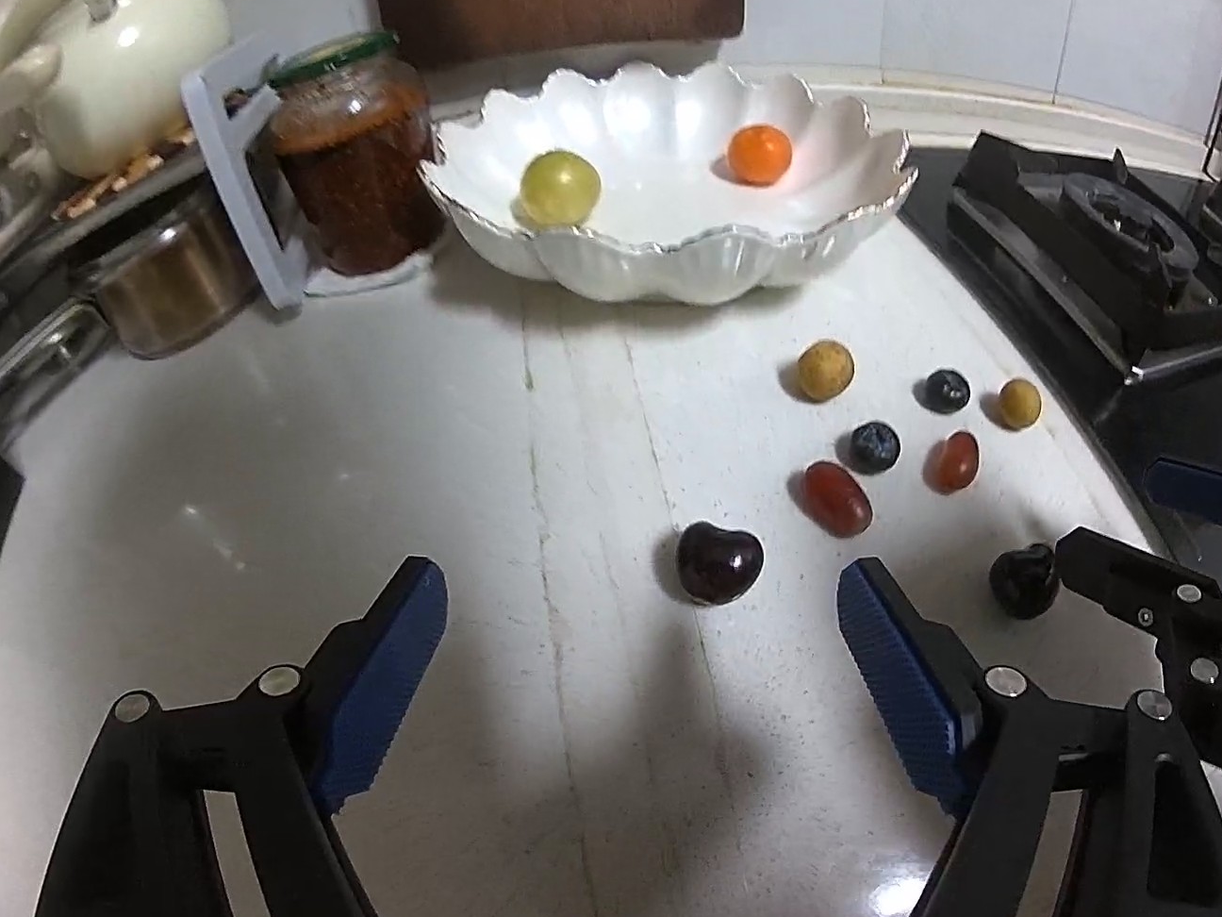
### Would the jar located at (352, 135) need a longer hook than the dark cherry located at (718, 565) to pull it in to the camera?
Yes.

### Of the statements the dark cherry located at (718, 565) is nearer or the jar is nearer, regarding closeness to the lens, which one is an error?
The jar is nearer.

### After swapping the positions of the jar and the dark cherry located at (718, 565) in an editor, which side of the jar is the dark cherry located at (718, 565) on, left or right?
Left.

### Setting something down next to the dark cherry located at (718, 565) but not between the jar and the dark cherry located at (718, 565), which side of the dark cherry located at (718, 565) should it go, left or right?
Right.

